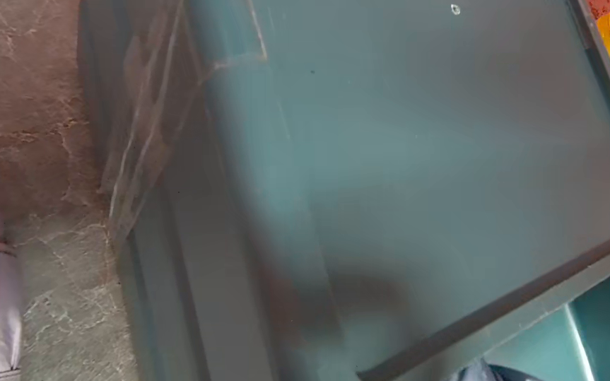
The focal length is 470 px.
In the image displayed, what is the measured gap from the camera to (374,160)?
13.0cm

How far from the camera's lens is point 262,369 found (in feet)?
0.375

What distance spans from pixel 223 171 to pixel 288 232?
0.071 ft

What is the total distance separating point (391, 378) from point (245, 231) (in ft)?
0.153

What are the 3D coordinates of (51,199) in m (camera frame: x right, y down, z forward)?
(-0.140, 0.003, 0.309)

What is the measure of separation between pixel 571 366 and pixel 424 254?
0.549ft

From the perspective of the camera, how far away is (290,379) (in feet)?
0.350

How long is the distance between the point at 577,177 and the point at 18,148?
300 millimetres

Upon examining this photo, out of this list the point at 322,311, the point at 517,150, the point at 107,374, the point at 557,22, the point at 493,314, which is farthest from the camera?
the point at 107,374

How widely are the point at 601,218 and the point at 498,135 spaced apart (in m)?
0.057

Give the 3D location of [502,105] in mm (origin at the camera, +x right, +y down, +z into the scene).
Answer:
(71, -29, 160)

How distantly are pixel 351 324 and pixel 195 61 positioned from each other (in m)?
0.071

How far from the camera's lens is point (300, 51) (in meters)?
0.129

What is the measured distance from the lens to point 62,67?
33.1 cm

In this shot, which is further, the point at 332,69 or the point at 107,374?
the point at 107,374

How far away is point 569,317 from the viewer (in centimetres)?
24.0

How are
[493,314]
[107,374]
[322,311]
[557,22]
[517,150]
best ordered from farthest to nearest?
[107,374]
[557,22]
[517,150]
[493,314]
[322,311]

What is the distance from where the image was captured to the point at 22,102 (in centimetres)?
31.7

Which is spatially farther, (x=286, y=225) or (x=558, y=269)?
(x=558, y=269)

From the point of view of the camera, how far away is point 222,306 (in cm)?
13.5

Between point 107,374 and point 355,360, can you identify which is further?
point 107,374

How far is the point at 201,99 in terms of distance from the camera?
0.407ft

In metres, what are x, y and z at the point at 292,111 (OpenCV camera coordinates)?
(-0.002, -0.019, 0.123)
